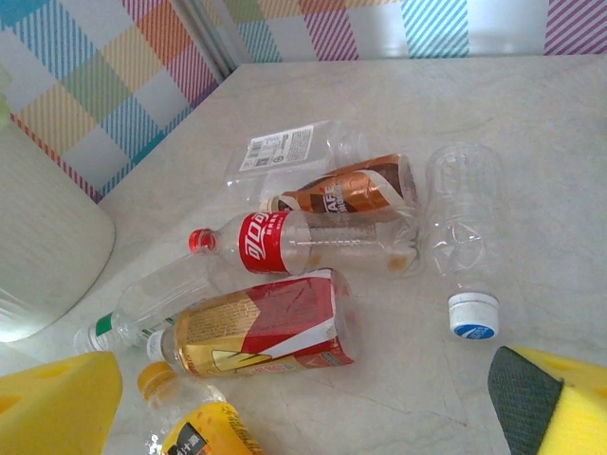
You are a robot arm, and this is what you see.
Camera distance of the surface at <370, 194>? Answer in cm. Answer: 33.2
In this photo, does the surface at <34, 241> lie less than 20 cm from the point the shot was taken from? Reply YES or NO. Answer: NO
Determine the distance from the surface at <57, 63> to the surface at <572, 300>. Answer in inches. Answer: 29.4
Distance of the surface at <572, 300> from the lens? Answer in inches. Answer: 10.4
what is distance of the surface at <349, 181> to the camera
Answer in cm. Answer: 34.4
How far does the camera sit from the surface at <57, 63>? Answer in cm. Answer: 59.7
